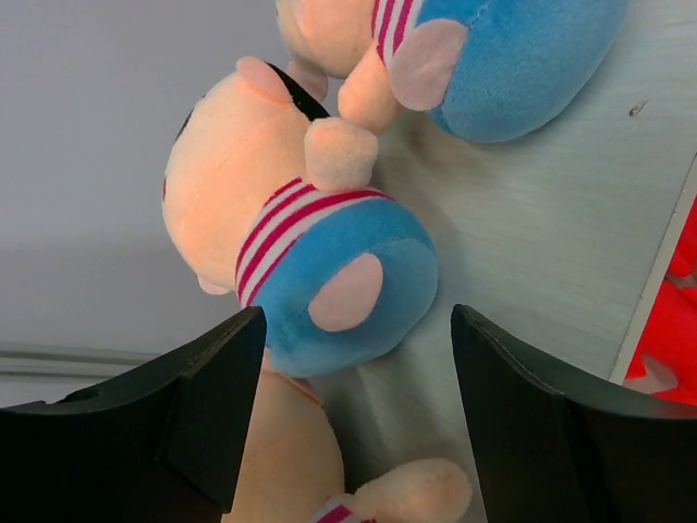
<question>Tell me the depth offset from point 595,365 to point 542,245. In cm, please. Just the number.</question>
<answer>2.3</answer>
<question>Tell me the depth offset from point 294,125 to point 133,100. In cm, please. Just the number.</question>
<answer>14.5</answer>
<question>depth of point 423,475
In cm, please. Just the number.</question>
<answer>15.2</answer>
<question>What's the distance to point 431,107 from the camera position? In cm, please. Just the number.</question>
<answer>14.8</answer>
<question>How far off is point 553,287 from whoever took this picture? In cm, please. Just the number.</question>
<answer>16.1</answer>
